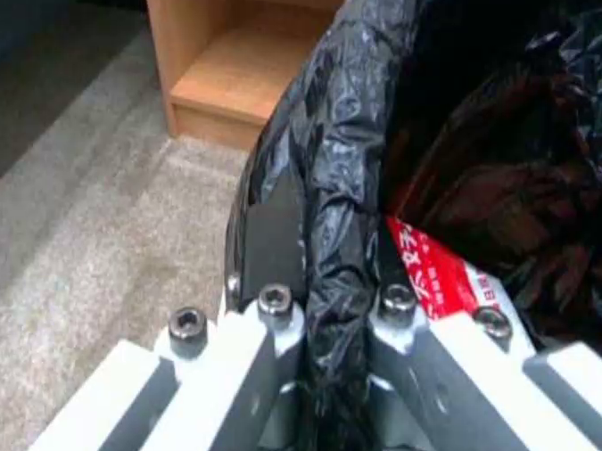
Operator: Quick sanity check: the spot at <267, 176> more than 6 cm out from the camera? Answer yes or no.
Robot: Yes
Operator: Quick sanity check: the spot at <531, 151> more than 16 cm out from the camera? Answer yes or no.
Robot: Yes
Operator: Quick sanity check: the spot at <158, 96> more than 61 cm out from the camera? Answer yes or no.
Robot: Yes
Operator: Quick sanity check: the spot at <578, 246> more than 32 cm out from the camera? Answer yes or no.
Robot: No
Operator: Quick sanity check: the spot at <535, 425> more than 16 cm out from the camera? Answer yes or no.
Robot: No
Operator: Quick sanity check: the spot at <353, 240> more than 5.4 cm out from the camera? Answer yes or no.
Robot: Yes
